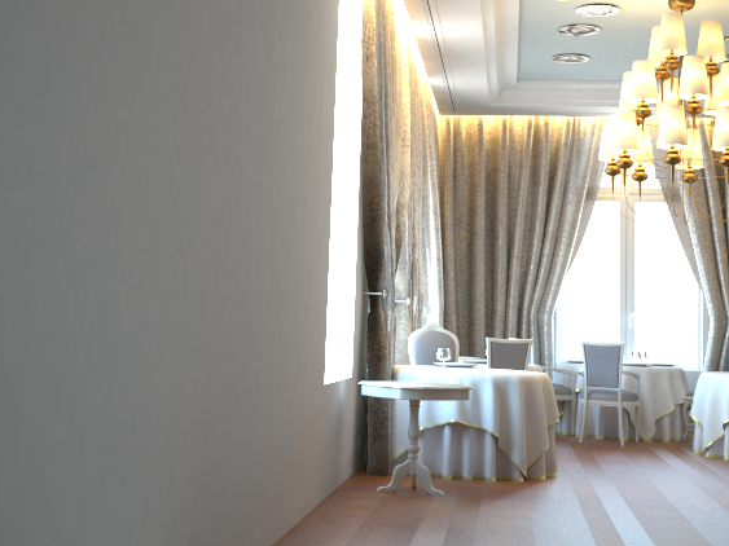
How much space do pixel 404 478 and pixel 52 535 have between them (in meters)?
6.17

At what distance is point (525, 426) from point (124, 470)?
20.0 feet

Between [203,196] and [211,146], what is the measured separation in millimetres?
224

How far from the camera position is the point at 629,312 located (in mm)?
15471

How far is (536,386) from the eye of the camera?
9.47 meters

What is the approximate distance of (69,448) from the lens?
10.6ft

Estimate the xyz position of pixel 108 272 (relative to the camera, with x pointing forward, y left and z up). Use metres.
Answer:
(3.47, 0.78, 0.00)

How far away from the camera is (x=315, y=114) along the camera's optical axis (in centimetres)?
701

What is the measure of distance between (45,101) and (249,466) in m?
2.92

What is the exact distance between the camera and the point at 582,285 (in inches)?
863

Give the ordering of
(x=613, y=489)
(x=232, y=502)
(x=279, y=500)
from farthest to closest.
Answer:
1. (x=613, y=489)
2. (x=279, y=500)
3. (x=232, y=502)

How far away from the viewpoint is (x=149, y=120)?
3.80 m

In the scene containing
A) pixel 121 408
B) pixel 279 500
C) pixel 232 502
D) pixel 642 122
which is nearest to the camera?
pixel 121 408

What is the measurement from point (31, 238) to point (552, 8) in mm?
8986

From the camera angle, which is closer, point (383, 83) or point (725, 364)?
point (383, 83)

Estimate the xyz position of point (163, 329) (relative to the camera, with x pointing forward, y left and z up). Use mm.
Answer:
(4059, 709, -198)

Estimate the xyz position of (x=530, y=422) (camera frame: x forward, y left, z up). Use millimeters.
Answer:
(9440, -1334, -1200)

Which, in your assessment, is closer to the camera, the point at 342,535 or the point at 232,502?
the point at 232,502

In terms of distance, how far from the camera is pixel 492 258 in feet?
50.8

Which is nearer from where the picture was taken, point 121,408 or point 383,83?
point 121,408

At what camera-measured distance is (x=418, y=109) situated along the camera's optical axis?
1258 centimetres

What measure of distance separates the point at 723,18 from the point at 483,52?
2.38m

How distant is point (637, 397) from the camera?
1309 cm
